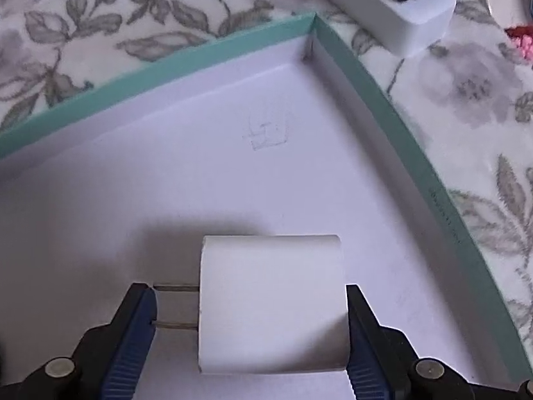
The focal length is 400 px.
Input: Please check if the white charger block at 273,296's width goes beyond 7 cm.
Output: no
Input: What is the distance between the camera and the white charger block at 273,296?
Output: about 4.0 in
